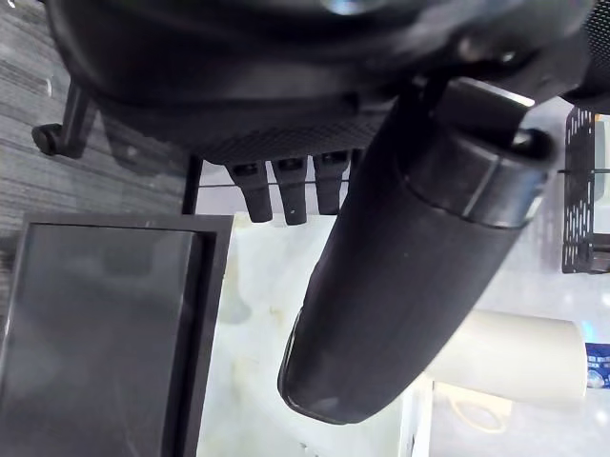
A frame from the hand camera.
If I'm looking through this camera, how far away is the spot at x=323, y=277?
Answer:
Depth: 0.063 m.
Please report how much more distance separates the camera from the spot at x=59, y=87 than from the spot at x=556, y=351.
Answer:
Roughly 0.347 m farther from the camera.
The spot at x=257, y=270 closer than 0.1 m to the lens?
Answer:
no
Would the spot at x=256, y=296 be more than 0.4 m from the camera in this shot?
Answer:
no
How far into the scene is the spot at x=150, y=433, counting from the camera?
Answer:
I'd say 0.249 m.
